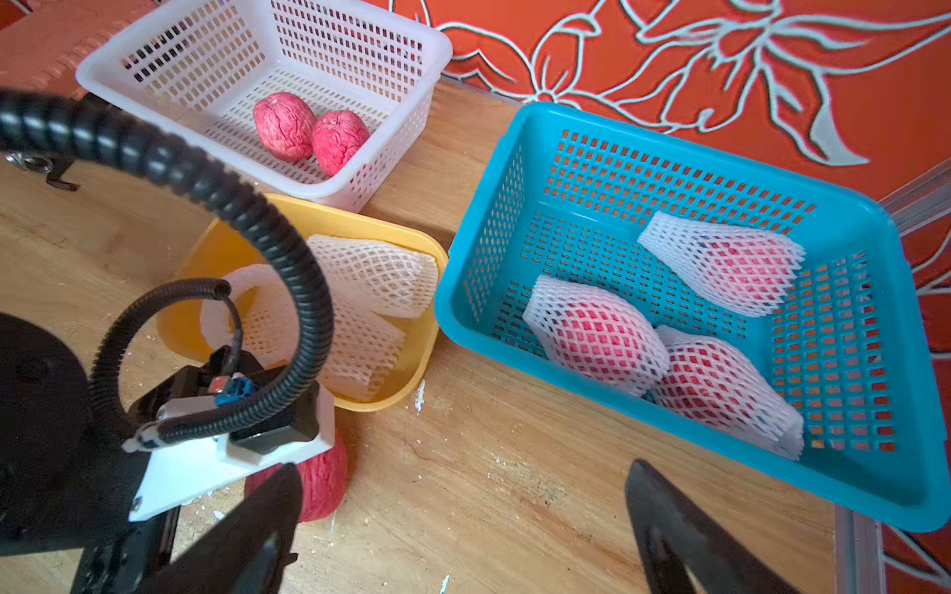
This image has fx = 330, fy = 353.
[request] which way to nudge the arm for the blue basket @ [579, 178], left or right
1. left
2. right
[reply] 2
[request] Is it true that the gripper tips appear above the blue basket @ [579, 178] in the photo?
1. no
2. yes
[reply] 1
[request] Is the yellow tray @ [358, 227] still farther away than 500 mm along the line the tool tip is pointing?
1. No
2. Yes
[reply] 1
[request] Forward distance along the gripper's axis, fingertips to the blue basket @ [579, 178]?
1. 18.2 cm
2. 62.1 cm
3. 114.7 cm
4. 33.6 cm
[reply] 4
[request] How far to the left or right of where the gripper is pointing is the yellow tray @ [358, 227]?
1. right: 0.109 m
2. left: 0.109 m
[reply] 2
